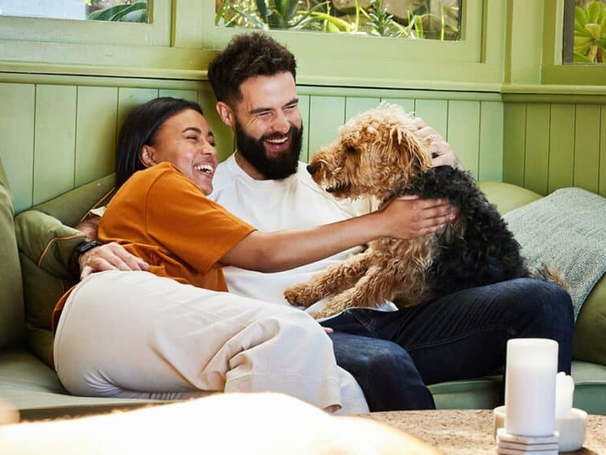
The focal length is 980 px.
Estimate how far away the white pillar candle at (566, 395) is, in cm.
148.6
